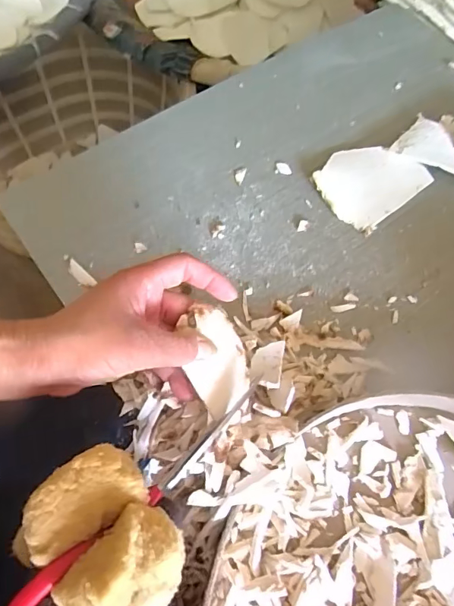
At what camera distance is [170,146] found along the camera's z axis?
0.489m

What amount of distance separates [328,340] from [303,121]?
0.267 metres

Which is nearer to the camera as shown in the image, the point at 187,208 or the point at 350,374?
the point at 350,374

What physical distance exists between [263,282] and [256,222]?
0.218 ft

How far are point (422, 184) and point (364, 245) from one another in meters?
0.103

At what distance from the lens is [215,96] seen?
0.521m

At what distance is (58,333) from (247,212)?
0.256 meters

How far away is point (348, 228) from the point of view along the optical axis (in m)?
0.448

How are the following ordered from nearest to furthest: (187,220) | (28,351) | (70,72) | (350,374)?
(28,351)
(350,374)
(187,220)
(70,72)

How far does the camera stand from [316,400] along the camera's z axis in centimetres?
34.7

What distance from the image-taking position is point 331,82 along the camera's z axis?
21.17 inches

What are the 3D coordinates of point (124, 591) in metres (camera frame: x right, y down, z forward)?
(-0.042, 0.119, 0.185)

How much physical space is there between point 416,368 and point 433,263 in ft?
0.368

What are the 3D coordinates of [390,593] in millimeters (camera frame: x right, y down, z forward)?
(108, 192, 297)

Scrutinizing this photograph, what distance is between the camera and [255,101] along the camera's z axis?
1.689 feet

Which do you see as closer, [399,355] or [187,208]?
[399,355]

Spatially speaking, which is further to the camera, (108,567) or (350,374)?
(350,374)

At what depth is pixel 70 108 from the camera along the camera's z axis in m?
1.149

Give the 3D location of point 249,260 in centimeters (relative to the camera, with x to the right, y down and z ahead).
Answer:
(2.2, -4.0, 43.2)

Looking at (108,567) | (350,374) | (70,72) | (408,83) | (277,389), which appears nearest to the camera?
(108,567)

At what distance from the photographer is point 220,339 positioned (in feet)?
0.991

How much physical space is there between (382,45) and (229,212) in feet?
1.083

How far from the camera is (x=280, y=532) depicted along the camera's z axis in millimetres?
309
